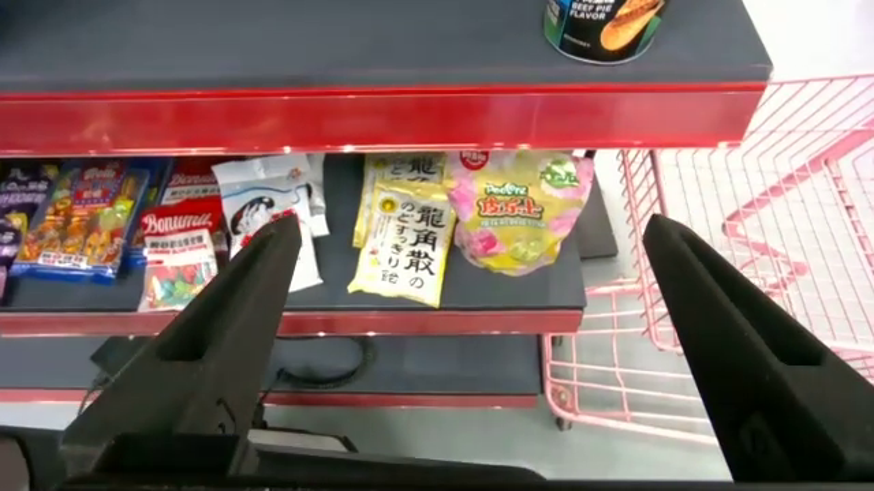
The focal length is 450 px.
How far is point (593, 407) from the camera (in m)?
1.005
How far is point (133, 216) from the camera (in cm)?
69.0
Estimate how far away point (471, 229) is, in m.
0.592
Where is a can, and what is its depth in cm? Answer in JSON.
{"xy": [598, 32], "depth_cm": 23.9}
